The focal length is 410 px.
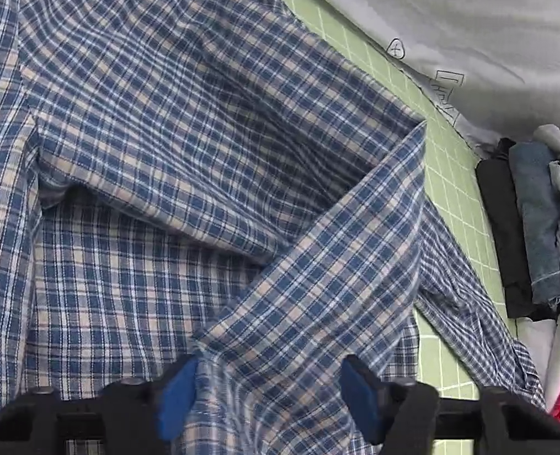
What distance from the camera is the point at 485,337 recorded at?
389mm

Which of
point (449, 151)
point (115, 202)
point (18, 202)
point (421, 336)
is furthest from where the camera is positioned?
point (449, 151)

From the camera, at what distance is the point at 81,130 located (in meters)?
0.138

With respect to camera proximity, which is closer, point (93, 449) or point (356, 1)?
point (93, 449)

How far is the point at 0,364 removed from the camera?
0.095 metres

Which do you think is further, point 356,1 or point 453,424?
point 356,1

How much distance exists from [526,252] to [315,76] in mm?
428

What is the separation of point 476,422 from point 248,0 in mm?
233

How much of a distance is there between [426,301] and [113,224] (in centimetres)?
26.0

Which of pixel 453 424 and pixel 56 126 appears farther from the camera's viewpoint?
pixel 56 126

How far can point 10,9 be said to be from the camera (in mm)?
123

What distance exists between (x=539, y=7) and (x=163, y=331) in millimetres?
507

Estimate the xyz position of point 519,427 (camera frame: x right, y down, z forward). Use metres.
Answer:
(0.055, 0.044, 0.074)

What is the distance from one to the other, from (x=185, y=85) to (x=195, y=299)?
114mm

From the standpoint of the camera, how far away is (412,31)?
43.2 cm

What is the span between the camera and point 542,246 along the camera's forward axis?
0.456 meters

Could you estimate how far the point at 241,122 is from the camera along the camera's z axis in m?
0.230

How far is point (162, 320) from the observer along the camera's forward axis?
16.8cm

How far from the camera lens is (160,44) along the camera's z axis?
208 millimetres

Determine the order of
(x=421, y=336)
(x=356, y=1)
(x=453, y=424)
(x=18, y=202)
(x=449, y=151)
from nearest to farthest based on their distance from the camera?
(x=453, y=424) < (x=18, y=202) < (x=421, y=336) < (x=356, y=1) < (x=449, y=151)

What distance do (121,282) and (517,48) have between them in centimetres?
50.8

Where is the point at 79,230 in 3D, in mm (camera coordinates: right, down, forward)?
(-82, 0, 155)

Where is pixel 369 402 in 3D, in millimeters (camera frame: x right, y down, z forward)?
(23, 44, 96)
